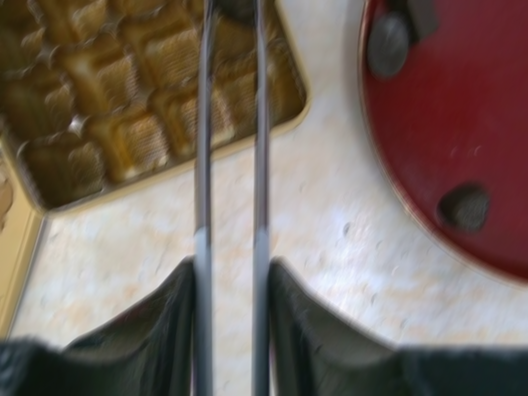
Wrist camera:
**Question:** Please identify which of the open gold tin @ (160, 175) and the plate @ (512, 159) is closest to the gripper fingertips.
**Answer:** The open gold tin

